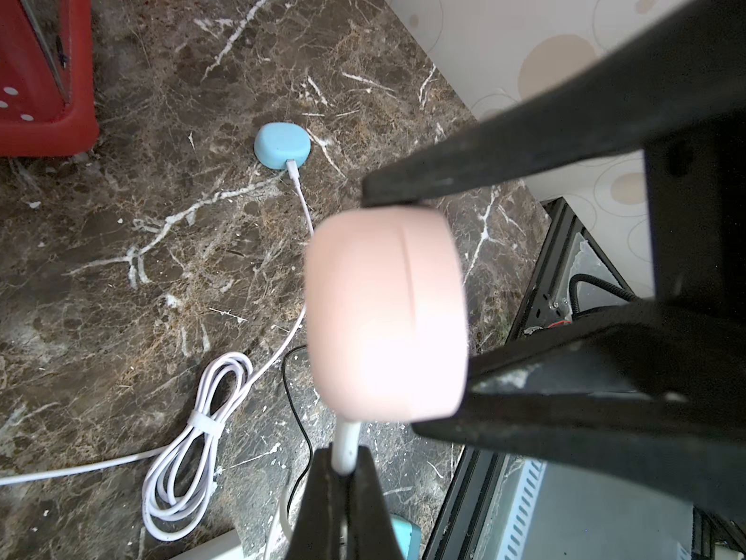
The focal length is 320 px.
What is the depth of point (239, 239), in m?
0.314
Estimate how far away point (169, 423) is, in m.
0.256
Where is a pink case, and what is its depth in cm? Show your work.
Location: (387, 311)
Edges: (307, 316), (465, 311)
Apparent size = √((465 - 307)² + (316 - 311)²) = 158 px
True size ≈ 2.7 cm
Distance from the camera = focal length · true size / apparent size = 320 · 2.7 / 158 = 5.5 cm
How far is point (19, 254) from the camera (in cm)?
23.7
